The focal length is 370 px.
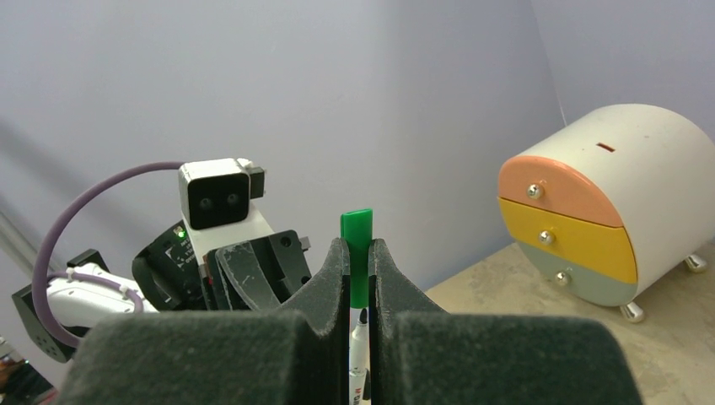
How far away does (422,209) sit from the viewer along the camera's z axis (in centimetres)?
77.2

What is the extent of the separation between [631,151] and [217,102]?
63.2 cm

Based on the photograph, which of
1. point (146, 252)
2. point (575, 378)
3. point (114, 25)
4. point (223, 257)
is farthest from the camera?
point (114, 25)

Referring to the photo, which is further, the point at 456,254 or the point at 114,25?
the point at 456,254

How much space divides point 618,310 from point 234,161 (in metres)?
0.553

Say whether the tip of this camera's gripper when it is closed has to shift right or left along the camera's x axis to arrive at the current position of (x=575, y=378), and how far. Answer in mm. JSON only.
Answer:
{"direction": "right", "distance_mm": 19}

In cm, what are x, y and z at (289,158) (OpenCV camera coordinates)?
(-14.2, -9.4, 69.6)

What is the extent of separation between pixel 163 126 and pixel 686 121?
781mm

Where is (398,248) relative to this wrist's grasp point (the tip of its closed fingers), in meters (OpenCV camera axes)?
(0.075, 0.072, 0.636)

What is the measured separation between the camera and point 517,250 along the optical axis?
0.748 meters

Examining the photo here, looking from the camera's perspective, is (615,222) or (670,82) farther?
(670,82)

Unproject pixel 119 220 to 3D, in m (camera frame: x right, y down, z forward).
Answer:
(-0.457, 0.025, 0.673)

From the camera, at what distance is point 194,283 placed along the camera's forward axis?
292 millimetres

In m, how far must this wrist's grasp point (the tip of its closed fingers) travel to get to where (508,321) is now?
0.117

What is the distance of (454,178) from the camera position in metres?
0.767

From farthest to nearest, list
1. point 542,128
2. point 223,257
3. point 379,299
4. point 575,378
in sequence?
point 542,128
point 223,257
point 379,299
point 575,378

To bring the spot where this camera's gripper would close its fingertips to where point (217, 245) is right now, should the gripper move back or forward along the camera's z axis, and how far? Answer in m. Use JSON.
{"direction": "forward", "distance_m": 0.099}

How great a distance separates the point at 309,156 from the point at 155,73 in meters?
0.298

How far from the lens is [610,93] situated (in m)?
0.627

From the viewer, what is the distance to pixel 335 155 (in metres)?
0.710

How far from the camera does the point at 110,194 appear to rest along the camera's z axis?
65.8 centimetres

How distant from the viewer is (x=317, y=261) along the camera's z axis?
2.496 ft

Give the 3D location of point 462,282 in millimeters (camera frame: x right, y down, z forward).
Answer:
(201, 153, 744)

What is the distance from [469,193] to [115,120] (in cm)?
68.7

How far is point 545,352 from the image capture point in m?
0.032

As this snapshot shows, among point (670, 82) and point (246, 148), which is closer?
point (670, 82)

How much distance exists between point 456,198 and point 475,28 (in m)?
0.336
